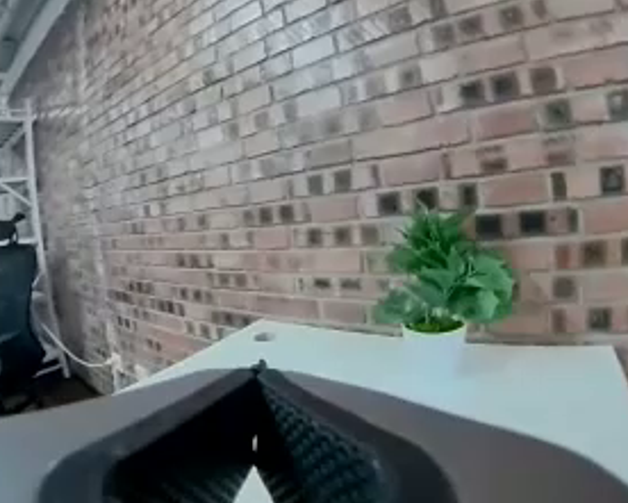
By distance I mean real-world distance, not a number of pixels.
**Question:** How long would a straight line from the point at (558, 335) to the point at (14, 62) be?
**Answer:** 371.9 centimetres

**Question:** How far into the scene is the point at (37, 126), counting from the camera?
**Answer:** 174.2 centimetres

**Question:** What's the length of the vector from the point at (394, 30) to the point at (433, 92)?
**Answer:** 15.2 centimetres

